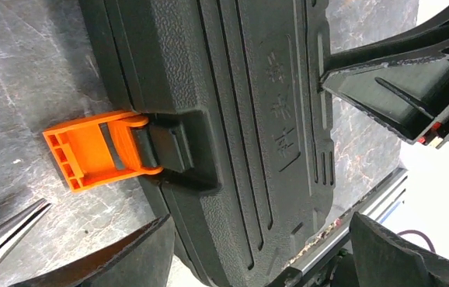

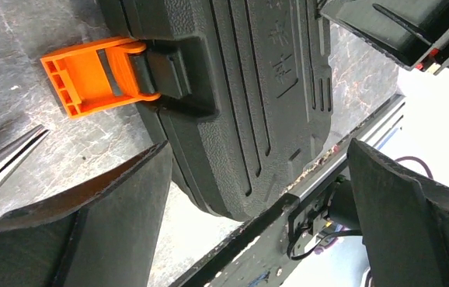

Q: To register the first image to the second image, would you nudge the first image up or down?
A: up
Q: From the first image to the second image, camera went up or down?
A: down
